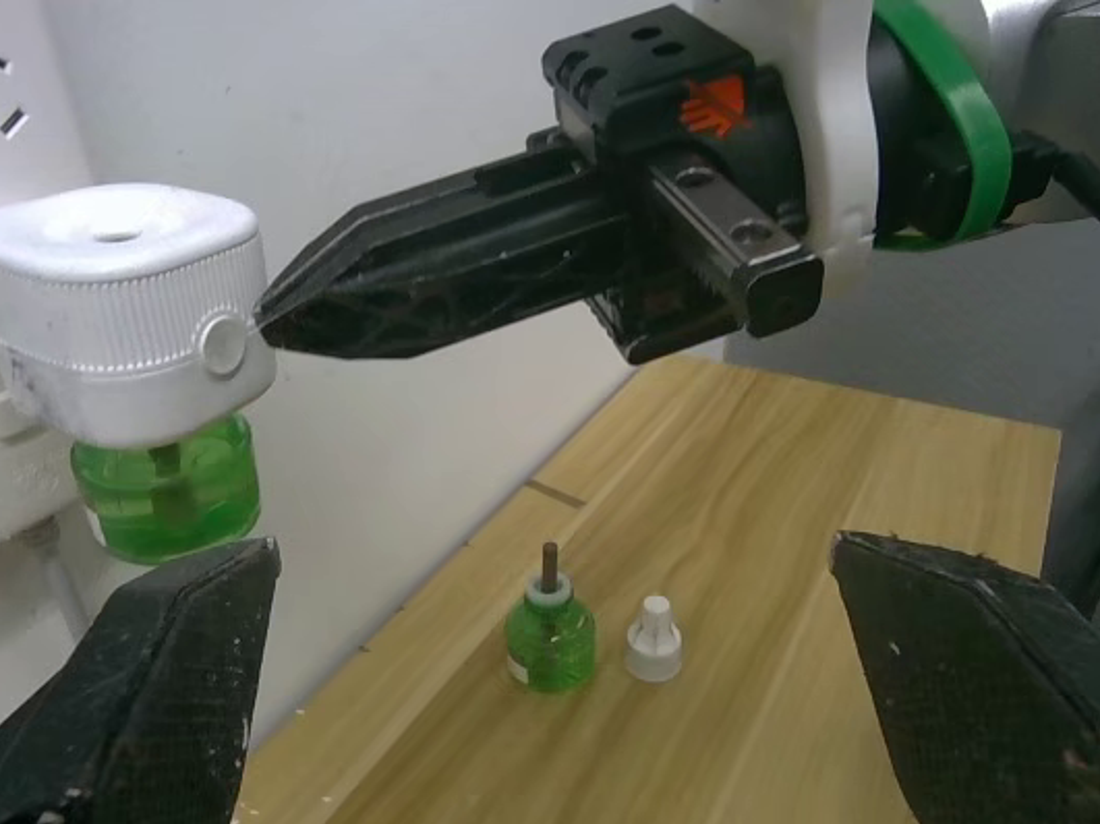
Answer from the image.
Can you estimate how wide the spare bottle at pixel [547, 636] actually is? Reply in plain English.
About 0.043 meters.
For this image, determine the depth of the spare bottle at pixel [547, 636]. Reply in plain English.
0.396 meters.
